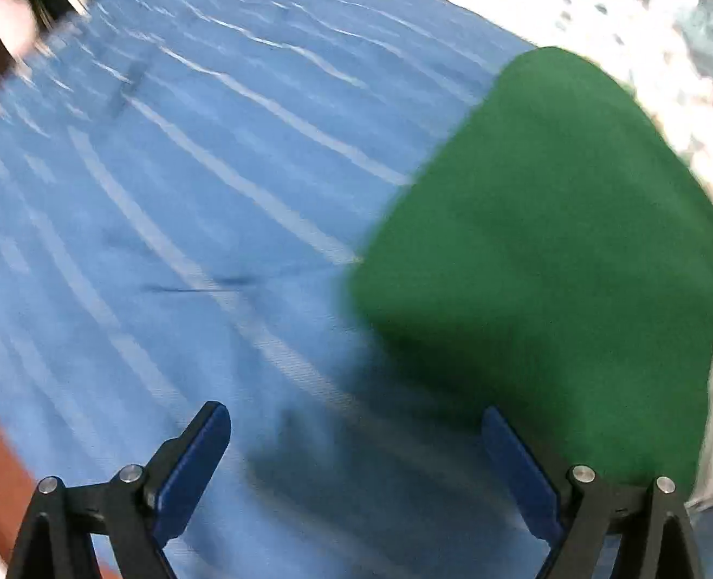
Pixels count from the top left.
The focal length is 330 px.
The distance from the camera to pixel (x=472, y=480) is 14.1 centimetres.
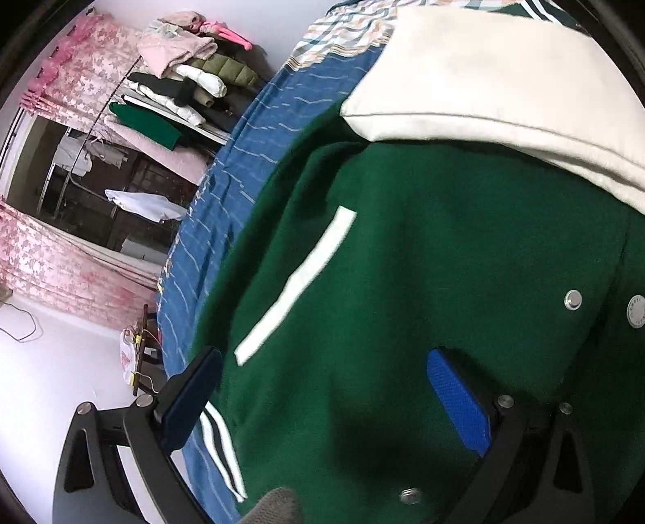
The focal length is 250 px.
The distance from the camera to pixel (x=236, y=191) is 39.4 centimetres.
